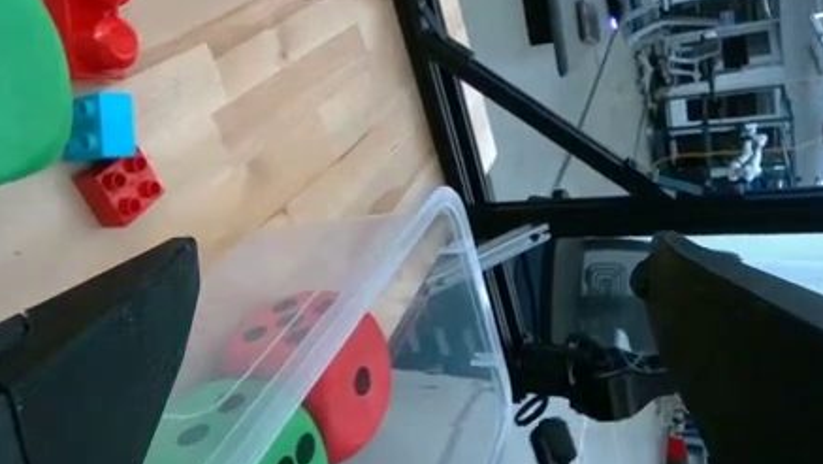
<question>For alignment with the single-stud blue block, what lateral step should the arm take (inches)?</question>
<answer>left by 5.3</answer>
<question>How much further along its pointing direction must the tool tip go to reach the level of the single-stud blue block (inches)?</question>
<answer>7.2</answer>
